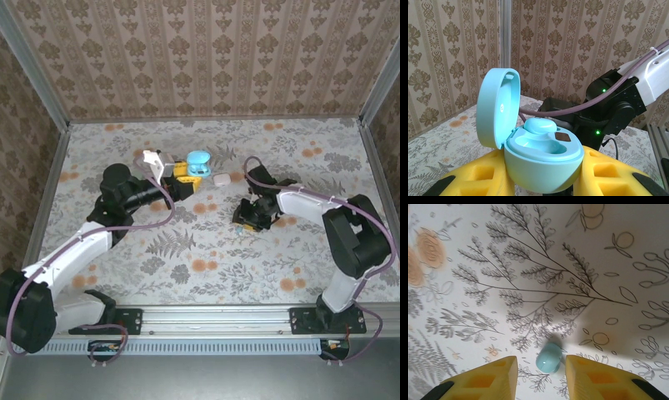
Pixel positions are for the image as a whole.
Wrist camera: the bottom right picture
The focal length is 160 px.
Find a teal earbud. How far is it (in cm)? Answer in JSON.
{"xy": [549, 357], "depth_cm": 10.1}
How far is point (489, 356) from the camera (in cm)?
15.0
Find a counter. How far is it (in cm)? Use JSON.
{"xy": [530, 264], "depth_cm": 9.3}
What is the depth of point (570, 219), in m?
0.074
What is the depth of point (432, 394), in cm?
5.6
